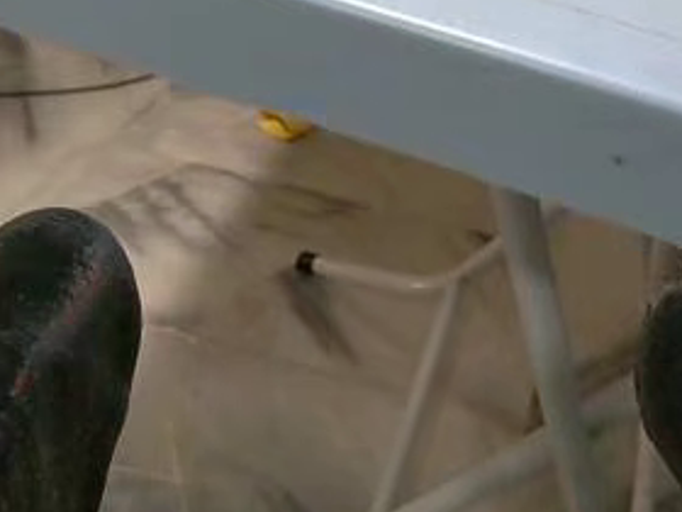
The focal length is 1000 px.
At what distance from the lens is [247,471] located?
101.1 centimetres

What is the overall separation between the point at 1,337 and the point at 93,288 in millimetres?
17

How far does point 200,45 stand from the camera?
0.29 meters

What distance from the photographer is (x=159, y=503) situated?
97.5 centimetres

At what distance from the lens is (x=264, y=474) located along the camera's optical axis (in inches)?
39.79

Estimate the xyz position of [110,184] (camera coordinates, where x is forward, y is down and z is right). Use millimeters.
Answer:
(1297, -94, -300)

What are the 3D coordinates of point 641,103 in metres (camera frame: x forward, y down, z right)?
(0.254, -0.039, 0.077)

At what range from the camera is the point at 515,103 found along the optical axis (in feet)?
0.87

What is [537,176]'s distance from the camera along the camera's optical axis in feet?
0.90

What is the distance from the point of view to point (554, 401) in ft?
2.02

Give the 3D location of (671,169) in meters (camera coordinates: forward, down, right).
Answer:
(0.261, -0.023, 0.087)

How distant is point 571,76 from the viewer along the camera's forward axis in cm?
25.6

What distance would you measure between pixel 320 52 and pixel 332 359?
2.850 feet

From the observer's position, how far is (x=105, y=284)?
9.5 centimetres
